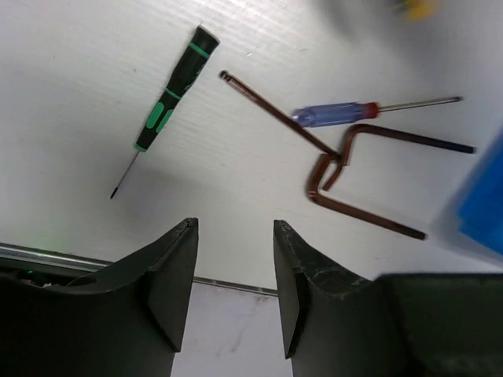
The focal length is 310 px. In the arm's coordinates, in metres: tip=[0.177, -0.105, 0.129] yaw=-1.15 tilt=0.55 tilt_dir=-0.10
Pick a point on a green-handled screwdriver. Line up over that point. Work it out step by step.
Green-handled screwdriver: at (203, 43)
Where the gripper would land: (197, 155)
Gap right in the image ~ 0.007 m
Gap up in the image ~ 0.084 m
Image right, in the arm's axes = (cos(yaw), sin(yaw)) = (cos(-1.15), sin(-1.15)) = (0.408, -0.913)
Image up, in the arm's axes = (-sin(yaw), cos(yaw)) = (0.913, 0.408)
Move = gap right * image right + gap up * image up = 0.007 * (0.408, -0.913) + 0.084 * (0.913, 0.408) = (0.080, 0.028) m
Goal = tip + move = (0.177, -0.105) + (0.080, 0.028) = (0.257, -0.077) m
Distance to move = sqrt(0.080**2 + 0.028**2) = 0.085 m
Lined up before moving (within 0.02 m)? 0.085 >= 0.02, so no
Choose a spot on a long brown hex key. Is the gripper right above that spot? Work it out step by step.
Long brown hex key: at (331, 156)
Where the gripper would land: (197, 155)
Gap right in the image ~ 0.121 m
Gap up in the image ~ -0.009 m
Image right, in the arm's axes = (cos(yaw), sin(yaw)) = (cos(-1.15), sin(-1.15)) = (0.408, -0.913)
Image up, in the arm's axes = (-sin(yaw), cos(yaw)) = (0.913, 0.408)
Move = gap right * image right + gap up * image up = 0.121 * (0.408, -0.913) + (-0.009) * (0.913, 0.408) = (0.041, -0.114) m
Goal = tip + move = (0.177, -0.105) + (0.041, -0.114) = (0.218, -0.219) m
Distance to move = sqrt(0.041**2 + (-0.114)**2) = 0.121 m
Lined up (within 0.02 m)? 0.121 >= 0.02, so no
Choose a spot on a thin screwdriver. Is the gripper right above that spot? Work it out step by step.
Thin screwdriver: at (324, 115)
Where the gripper would land: (197, 155)
Gap right in the image ~ 0.104 m
Gap up in the image ~ 0.030 m
Image right, in the arm's axes = (cos(yaw), sin(yaw)) = (cos(-1.15), sin(-1.15)) = (0.408, -0.913)
Image up, in the arm's axes = (-sin(yaw), cos(yaw)) = (0.913, 0.408)
Move = gap right * image right + gap up * image up = 0.104 * (0.408, -0.913) + 0.030 * (0.913, 0.408) = (0.070, -0.083) m
Goal = tip + move = (0.177, -0.105) + (0.070, -0.083) = (0.247, -0.188) m
Distance to move = sqrt(0.070**2 + (-0.083)**2) = 0.109 m
Lined up (within 0.02 m)? 0.109 >= 0.02, so no
